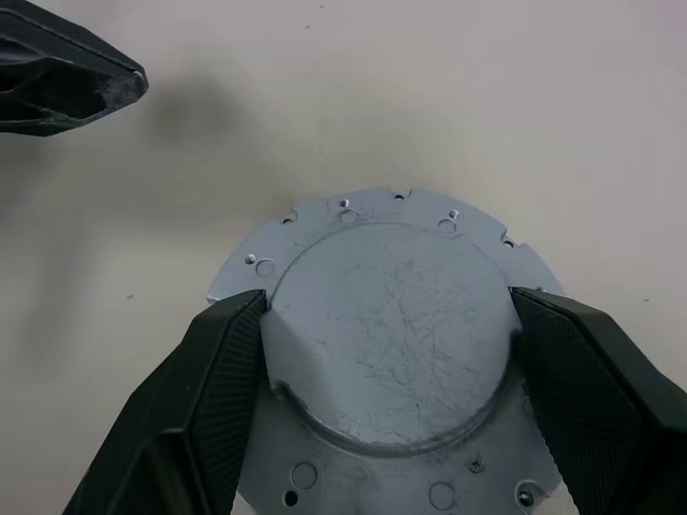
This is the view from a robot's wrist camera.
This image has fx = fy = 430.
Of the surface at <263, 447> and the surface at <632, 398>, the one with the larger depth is the surface at <263, 447>.
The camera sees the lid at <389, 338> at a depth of 0.090 m.
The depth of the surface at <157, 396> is 0.062 m.
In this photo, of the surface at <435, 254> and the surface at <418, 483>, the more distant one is the surface at <435, 254>.
